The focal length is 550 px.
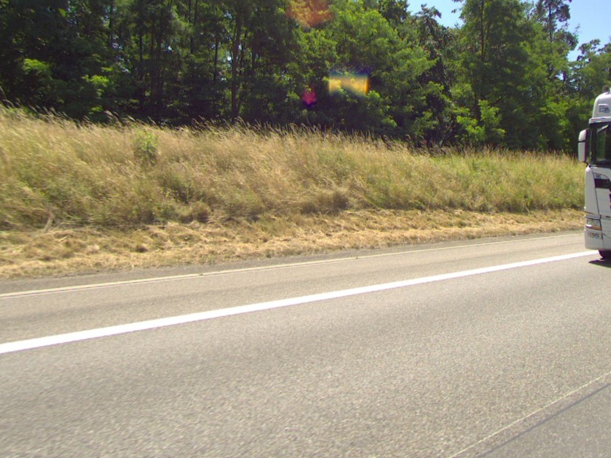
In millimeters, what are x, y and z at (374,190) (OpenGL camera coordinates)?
(2194, 1187, -17387)

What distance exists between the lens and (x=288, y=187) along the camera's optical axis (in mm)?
15289

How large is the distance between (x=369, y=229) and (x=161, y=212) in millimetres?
5765

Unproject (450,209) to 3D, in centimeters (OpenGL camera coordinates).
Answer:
(500, 65, -1902)

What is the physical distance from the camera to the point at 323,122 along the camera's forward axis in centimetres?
2831

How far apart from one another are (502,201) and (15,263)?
17648 millimetres

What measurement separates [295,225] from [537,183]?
14.8 meters

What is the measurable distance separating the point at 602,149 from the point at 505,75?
29.1 m

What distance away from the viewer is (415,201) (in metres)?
18.3

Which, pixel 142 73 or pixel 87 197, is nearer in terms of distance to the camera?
pixel 87 197

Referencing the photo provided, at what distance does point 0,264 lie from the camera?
949 cm

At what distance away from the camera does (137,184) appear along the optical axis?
12710 millimetres

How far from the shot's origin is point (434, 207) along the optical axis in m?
18.7

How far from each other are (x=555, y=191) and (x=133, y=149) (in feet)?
62.6

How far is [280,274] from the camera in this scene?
959 cm

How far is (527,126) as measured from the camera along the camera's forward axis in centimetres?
4034

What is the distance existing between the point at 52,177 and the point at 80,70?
16783mm

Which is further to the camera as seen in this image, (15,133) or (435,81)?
(435,81)

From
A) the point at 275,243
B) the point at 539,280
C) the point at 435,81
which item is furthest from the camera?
the point at 435,81

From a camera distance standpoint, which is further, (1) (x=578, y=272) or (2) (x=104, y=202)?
(2) (x=104, y=202)

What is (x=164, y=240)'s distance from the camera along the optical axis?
11742 mm

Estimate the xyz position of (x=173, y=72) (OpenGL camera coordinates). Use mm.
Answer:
(-6281, 7160, -25791)

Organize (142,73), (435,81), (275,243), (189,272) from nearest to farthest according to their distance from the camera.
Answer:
1. (189,272)
2. (275,243)
3. (142,73)
4. (435,81)
